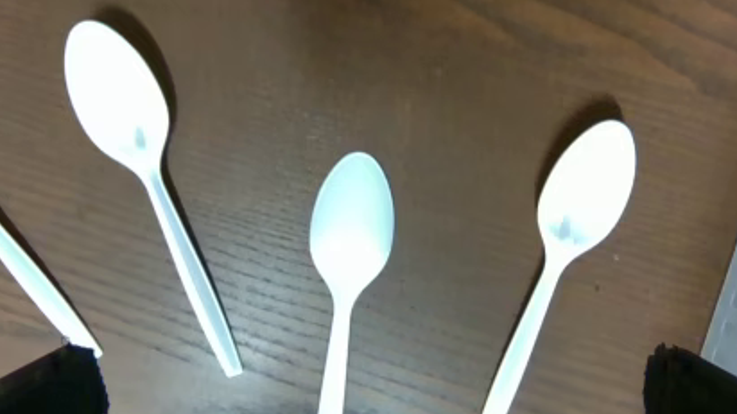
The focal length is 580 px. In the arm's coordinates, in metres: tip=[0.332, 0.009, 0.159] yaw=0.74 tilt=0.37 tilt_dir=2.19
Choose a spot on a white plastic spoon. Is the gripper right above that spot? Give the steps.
White plastic spoon: pixel (352, 219)
Going straight down, the gripper lands at: (347, 217)
Error right in the image: about 0.002 m
Error up in the image: about -0.001 m
Image right, in the arm's axes = (cos(yaw), sin(yaw)) = (cos(0.74), sin(0.74)) = (0.738, 0.674)
Image up, in the arm's axes = (-sin(yaw), cos(yaw)) = (-0.674, 0.738)
Move = error right * image right + error up * image up = 0.002 * (0.738, 0.674) + (-0.001) * (-0.674, 0.738) = (0.002, 0.001) m
Target = tip + move = (0.332, 0.009) + (0.002, 0.001) = (0.334, 0.010) m
Length of the move = sqrt(0.002^2 + 0.001^2) = 0.002 m
Lined up (within 0.02 m)? 0.002 < 0.02, so yes
